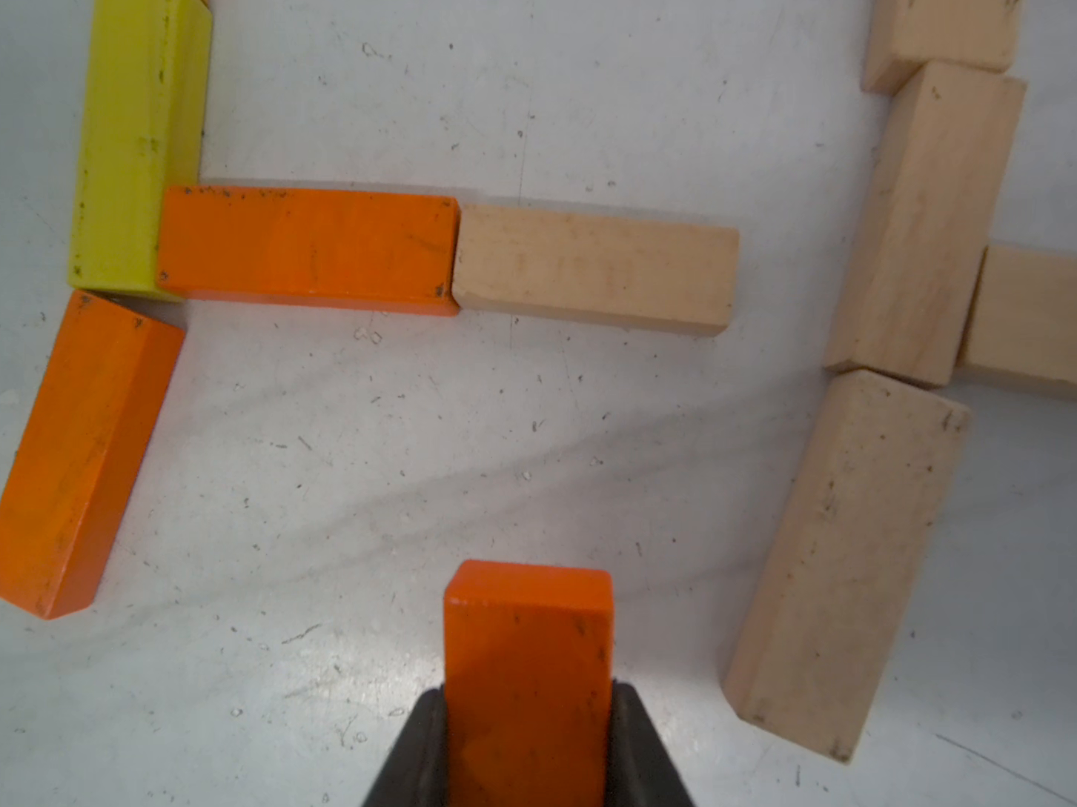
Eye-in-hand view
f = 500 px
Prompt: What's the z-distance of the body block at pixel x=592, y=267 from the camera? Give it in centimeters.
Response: 14 centimeters.

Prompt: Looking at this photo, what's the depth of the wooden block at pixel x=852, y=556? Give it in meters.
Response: 0.12 meters.

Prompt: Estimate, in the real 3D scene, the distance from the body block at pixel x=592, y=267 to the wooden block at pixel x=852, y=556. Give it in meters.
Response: 0.10 meters.

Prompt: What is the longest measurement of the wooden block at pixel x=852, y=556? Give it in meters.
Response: 0.09 meters.

